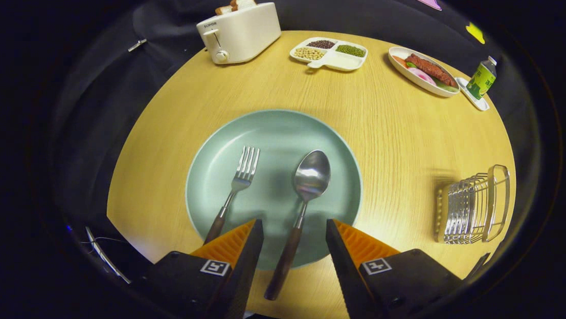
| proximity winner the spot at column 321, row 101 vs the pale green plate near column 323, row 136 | pale green plate near column 323, row 136 |
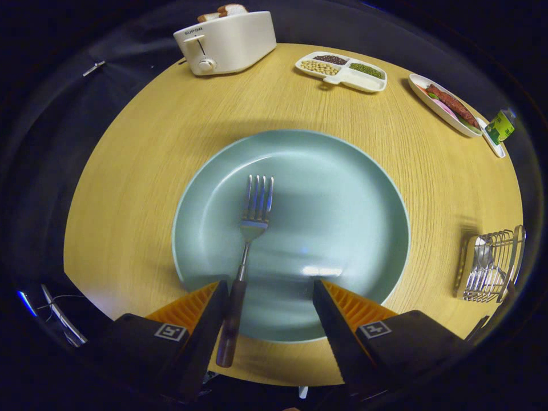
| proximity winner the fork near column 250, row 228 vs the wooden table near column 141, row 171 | fork |
